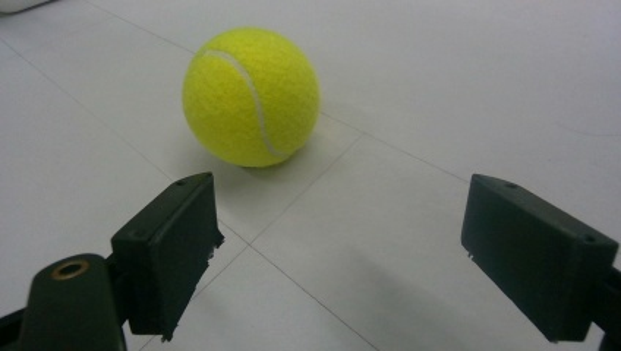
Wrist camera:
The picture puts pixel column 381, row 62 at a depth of 9.3 inches.
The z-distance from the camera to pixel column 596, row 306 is 2.4 inches.
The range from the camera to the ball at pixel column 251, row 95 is 5.1 inches.
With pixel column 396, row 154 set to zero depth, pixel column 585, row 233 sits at -4.5 inches.
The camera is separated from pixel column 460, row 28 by 10.3 inches.
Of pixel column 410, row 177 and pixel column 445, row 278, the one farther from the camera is pixel column 410, row 177.
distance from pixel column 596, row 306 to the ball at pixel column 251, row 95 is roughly 4.7 inches
